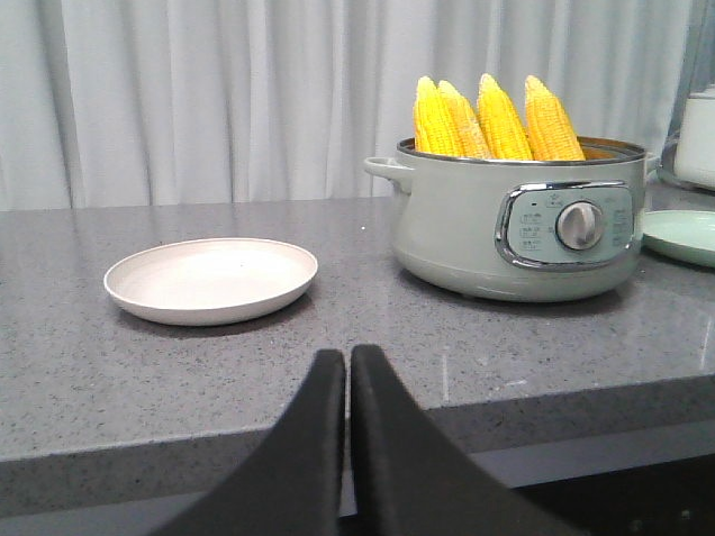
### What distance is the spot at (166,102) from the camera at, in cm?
86.3 centimeters

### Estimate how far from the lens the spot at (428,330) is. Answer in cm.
46.7 centimeters

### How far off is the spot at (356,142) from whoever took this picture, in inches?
37.1 inches

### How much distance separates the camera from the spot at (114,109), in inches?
33.1 inches

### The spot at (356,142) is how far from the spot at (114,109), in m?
0.386 meters

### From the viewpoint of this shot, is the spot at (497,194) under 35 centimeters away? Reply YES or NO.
NO

